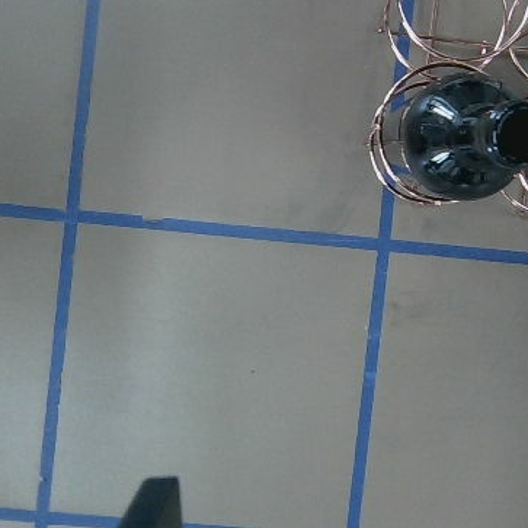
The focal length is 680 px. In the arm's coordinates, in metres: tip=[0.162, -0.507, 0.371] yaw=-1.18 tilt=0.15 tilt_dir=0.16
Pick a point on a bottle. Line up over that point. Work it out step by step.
Bottle: at (495, 143)
Where the gripper would land: (333, 329)
Error right in the image ~ 0.062 m
Error up in the image ~ 0.101 m
Image right, in the arm's axes = (cos(yaw), sin(yaw)) = (cos(-1.18), sin(-1.18)) = (0.381, -0.925)
Image up, in the arm's axes = (-sin(yaw), cos(yaw)) = (0.925, 0.381)
Move = error right * image right + error up * image up = 0.062 * (0.381, -0.925) + 0.101 * (0.925, 0.381) = (0.117, -0.019) m
New position = tip + move = (0.162, -0.507) + (0.117, -0.019) = (0.279, -0.526) m
Distance to move = sqrt(0.117**2 + (-0.019)**2) = 0.119 m
Lined up before the move (within 0.02 m)? 0.119 >= 0.02, so no
